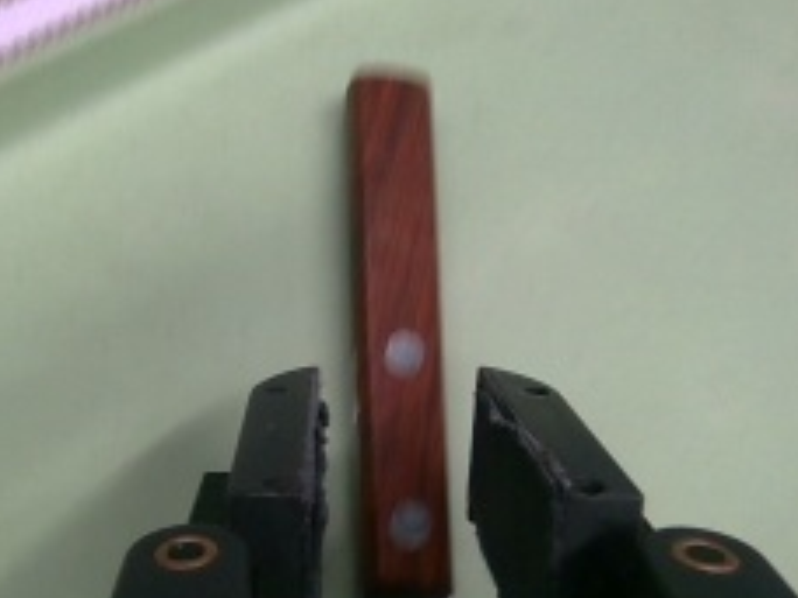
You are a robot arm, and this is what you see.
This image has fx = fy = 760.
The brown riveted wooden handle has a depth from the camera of 10.0 cm.
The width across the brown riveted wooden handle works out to 1.1 cm.
